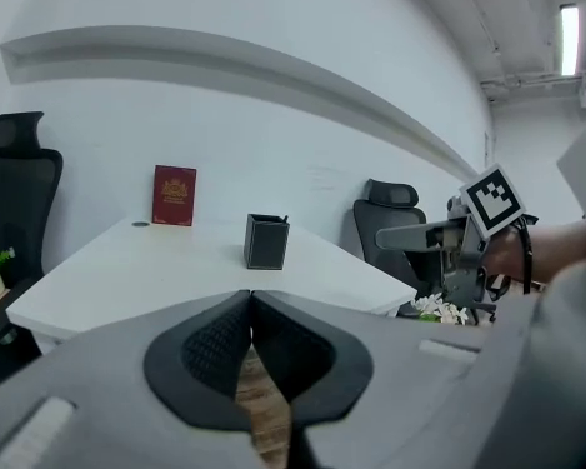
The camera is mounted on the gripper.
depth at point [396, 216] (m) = 1.062
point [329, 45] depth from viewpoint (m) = 0.598
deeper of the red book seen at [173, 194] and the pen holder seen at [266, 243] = red book
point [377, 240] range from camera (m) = 0.255
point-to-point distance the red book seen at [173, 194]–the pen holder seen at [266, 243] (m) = 0.432
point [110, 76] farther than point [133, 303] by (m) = 0.118
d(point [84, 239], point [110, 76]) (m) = 0.689
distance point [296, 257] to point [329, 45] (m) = 0.901
